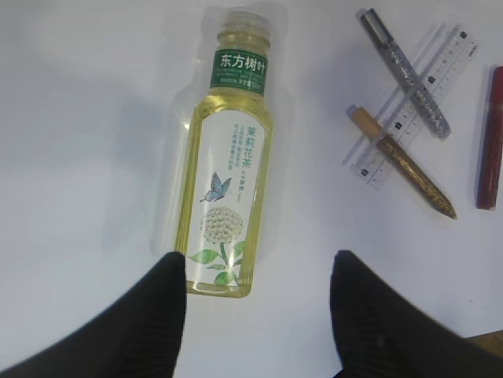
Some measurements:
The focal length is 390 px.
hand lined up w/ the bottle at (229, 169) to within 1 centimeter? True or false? false
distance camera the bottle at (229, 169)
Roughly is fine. 26 centimeters
